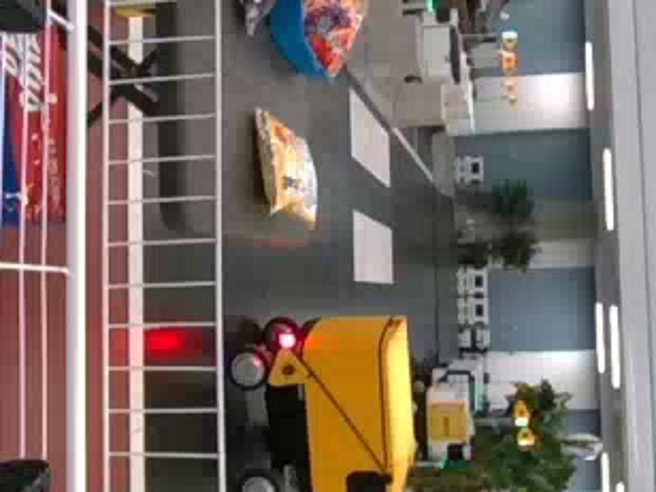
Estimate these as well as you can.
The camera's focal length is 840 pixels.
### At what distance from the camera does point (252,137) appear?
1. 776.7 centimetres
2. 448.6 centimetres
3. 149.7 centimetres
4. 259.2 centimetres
3

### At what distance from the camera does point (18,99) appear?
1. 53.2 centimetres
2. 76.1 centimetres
1

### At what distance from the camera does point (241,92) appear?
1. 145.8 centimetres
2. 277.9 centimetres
1

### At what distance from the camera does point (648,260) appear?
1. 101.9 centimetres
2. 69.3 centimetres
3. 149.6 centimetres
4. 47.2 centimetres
4

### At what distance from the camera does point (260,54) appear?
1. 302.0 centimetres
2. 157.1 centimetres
2

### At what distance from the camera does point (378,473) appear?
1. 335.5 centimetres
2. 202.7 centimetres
1

